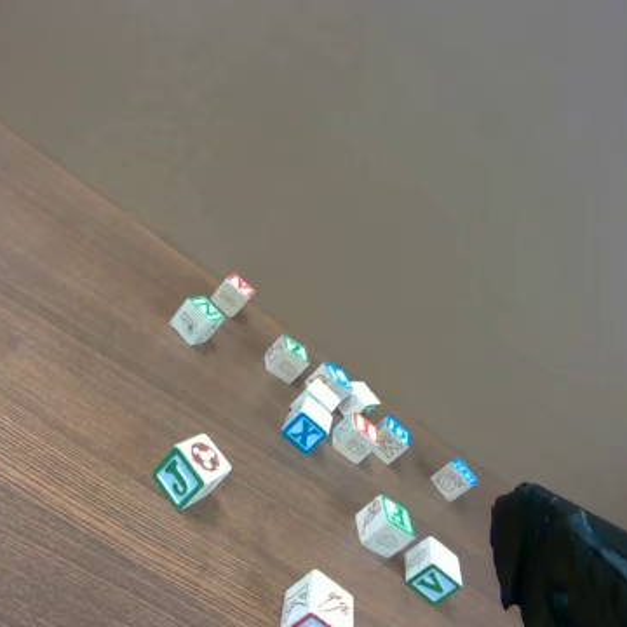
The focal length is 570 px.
Q: If the plain pale cube at <316, 600> were spun around to face directly toward the green-lettered cube at <195, 321>, which side of the picture would it be facing, left or right?
A: Left.
Q: Would a gripper starting at the left edge of the image have less or more risk of hitting the green-lettered cube at <195, 321> than one at the right edge?
A: More.
Q: Cutting away the image from the top down, is the green-lettered cube at <195, 321> gone before the plain pale cube at <316, 600>?
A: Yes.
Q: If someone wrongly assumed the plain pale cube at <316, 600> and the green-lettered cube at <195, 321> were equally far from the camera, would they overestimate or underestimate how big the green-lettered cube at <195, 321> is compared with the plain pale cube at <316, 600>?
A: Underestimate.
Q: After rotating the image 180 degrees, would the green-lettered cube at <195, 321> be shown lower than the pale wooden cube at <385, 530>?
A: Yes.
Q: With view-space z negative in front of the camera, would the green-lettered cube at <195, 321> or the plain pale cube at <316, 600> have a z of greater magnitude? Answer the green-lettered cube at <195, 321> or the plain pale cube at <316, 600>.
A: The green-lettered cube.
